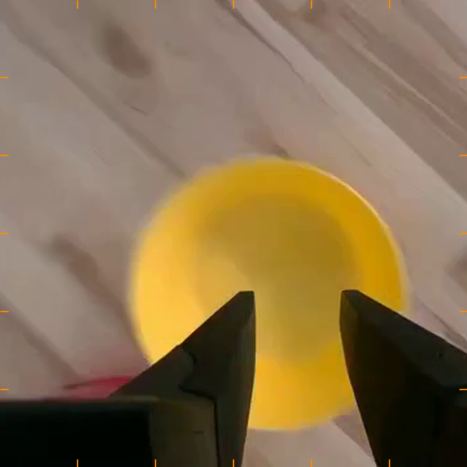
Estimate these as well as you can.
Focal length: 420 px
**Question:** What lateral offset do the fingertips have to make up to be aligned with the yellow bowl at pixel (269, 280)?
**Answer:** I'd say 9 mm left.

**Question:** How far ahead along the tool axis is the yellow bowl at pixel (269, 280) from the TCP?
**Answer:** The yellow bowl at pixel (269, 280): 110 mm.

